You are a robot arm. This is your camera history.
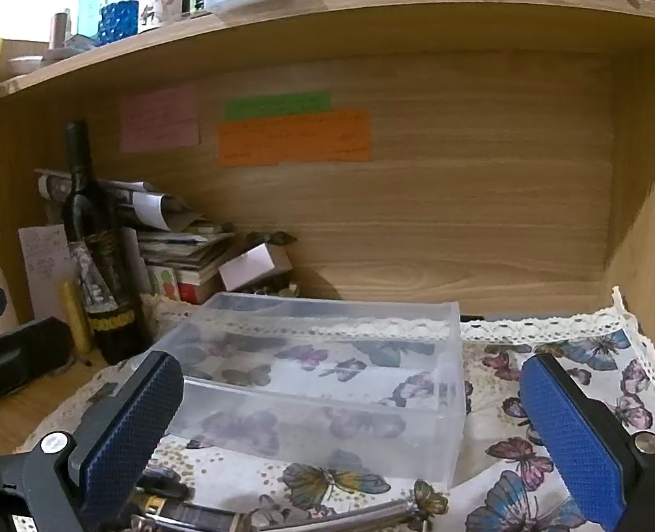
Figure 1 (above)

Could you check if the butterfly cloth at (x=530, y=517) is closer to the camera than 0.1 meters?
no

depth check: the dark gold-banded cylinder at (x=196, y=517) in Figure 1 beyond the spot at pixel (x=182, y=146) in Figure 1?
no

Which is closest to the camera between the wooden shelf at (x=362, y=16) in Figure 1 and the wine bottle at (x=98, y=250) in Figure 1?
The closer one is the wooden shelf.

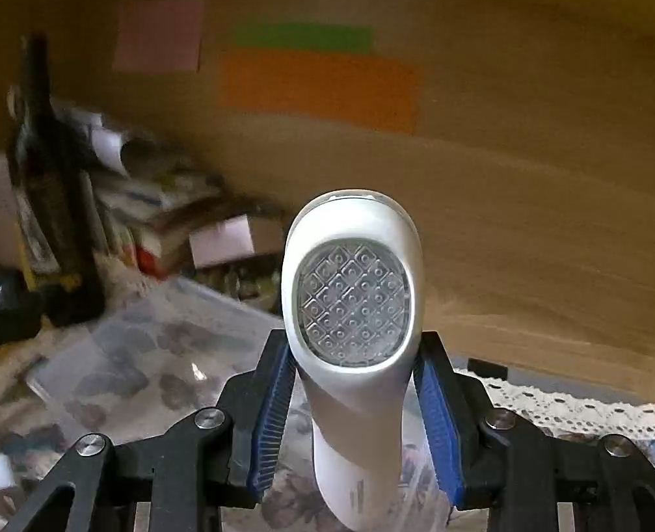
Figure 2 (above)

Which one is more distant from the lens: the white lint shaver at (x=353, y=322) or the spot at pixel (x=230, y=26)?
The spot at pixel (x=230, y=26) sits farther back.

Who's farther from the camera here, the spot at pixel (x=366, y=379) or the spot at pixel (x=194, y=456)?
That's the spot at pixel (x=366, y=379).

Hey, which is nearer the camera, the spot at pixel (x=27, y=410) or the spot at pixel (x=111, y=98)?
It looks like the spot at pixel (x=27, y=410) is nearer.

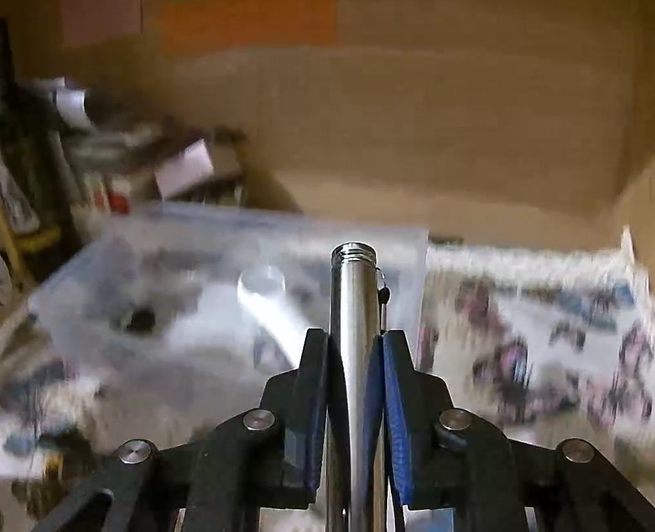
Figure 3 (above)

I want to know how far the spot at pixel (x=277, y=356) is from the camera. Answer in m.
Around 0.290 meters.

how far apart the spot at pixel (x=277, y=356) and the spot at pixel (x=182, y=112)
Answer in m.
About 0.316 meters, straight-line.

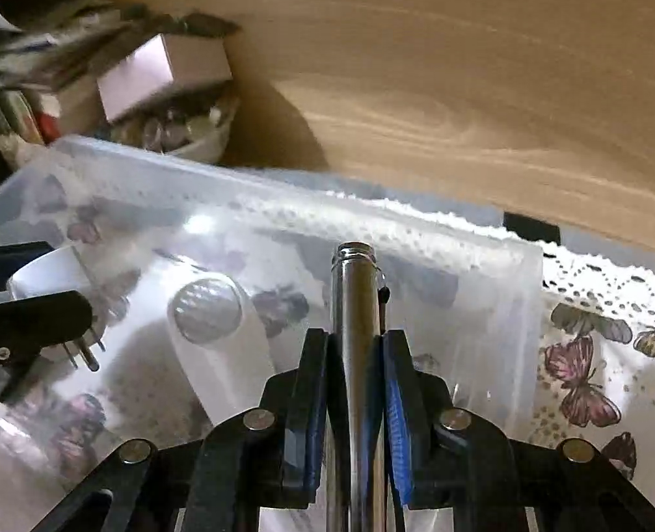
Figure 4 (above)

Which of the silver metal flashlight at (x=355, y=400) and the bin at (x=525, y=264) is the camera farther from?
The bin is further away.

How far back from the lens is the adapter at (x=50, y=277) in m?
About 0.126 meters from the camera.

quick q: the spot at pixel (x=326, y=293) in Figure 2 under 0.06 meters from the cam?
no

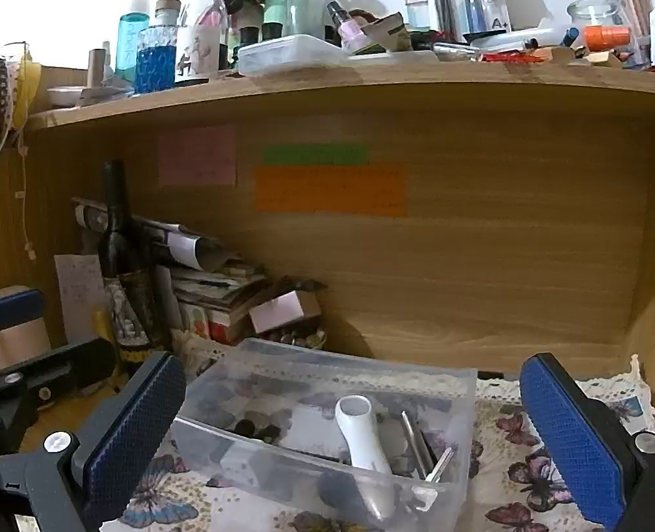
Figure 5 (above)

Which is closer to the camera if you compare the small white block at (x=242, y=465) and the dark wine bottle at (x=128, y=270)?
Should be the small white block.

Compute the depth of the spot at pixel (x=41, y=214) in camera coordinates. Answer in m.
The camera is 0.450 meters from the spot at pixel (x=41, y=214).

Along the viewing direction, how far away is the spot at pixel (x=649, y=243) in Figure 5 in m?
It's 0.370 meters away.

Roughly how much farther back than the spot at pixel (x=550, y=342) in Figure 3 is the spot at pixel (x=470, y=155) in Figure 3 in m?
Just about 0.108 meters.

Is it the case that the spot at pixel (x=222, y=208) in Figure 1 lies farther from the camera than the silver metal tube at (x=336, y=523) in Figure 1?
yes

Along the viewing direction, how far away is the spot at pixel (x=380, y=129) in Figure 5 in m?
I'd say 0.469 meters.

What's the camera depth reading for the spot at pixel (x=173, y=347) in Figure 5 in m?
0.497 meters.

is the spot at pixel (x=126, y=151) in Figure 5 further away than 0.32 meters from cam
yes

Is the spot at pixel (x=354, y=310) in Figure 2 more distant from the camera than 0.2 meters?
no

